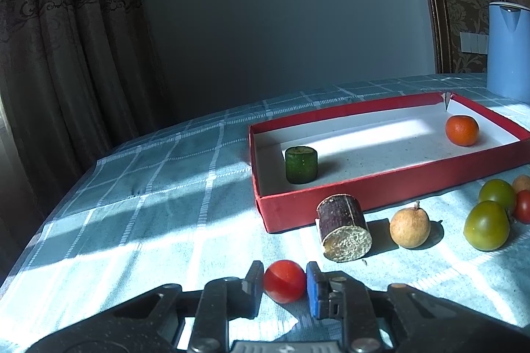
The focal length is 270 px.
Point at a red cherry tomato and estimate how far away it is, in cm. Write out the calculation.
Position in the image: (285, 281)
Edges: (285, 259), (285, 304)
Span in the image = 304 - 259 = 45 px
Physical span ≈ 2.5 cm
Depth = focal length * physical span / span in the image = 270 * 2.5 / 45 = 15.0 cm
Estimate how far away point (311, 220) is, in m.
0.211
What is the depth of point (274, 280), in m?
0.141
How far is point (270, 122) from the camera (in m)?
0.351
